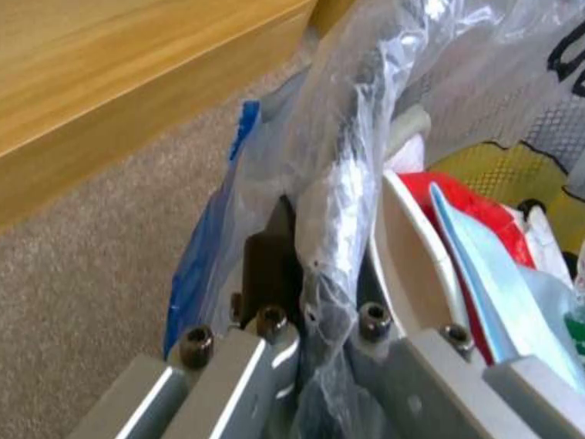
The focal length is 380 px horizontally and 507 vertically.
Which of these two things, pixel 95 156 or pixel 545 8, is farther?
pixel 95 156

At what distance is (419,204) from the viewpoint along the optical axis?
0.15 m

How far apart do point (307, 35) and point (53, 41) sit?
35.5cm

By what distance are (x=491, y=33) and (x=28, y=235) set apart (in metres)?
0.39

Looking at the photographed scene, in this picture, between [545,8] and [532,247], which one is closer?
[545,8]

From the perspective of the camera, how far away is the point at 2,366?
0.982 feet

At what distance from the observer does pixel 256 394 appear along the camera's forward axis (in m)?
0.08

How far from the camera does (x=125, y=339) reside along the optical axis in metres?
0.35

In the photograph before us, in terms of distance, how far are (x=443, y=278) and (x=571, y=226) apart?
99 millimetres

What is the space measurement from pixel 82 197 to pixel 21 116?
100 millimetres

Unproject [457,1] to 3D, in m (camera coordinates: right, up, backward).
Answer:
(0.056, 0.056, -0.134)

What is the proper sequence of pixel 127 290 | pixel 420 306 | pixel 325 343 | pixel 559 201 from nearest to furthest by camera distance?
pixel 325 343, pixel 420 306, pixel 559 201, pixel 127 290

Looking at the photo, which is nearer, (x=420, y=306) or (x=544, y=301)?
(x=420, y=306)

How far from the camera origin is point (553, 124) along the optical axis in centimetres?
18.0

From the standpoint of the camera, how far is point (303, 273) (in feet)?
0.34

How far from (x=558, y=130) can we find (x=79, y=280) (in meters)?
0.38

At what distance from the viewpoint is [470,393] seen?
0.08 metres

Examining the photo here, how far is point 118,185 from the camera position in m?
0.40

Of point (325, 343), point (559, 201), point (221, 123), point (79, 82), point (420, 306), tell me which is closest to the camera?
point (325, 343)

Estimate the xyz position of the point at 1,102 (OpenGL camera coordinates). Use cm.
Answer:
(-23.4, 7.1, -28.2)

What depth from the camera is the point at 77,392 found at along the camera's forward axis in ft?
1.04

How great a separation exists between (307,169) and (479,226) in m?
0.08

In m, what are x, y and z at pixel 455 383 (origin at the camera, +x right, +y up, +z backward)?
(0.033, -0.025, -0.077)
